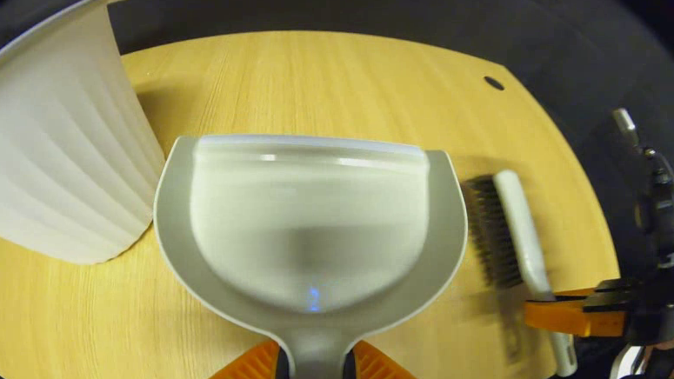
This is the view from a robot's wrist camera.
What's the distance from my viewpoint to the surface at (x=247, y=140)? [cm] 16.2 centimetres or so.
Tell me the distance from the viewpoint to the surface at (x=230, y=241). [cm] Depth: 15.3 centimetres.
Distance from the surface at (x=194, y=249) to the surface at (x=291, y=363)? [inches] About 3.6 inches, straight-line.
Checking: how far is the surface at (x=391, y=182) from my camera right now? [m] 0.183 metres, roughly.
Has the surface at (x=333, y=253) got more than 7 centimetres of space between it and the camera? yes
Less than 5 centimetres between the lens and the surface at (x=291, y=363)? no
